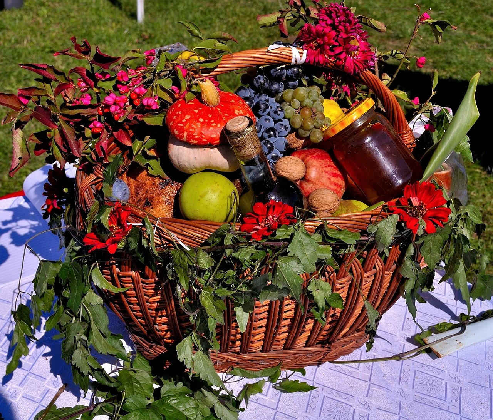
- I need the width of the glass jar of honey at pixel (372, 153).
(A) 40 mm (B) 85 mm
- B
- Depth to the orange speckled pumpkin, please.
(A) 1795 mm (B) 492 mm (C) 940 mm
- C
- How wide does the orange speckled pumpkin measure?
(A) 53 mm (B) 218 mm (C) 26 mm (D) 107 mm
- D
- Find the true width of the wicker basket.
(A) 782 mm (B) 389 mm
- B
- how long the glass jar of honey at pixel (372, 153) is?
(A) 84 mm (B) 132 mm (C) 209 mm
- B
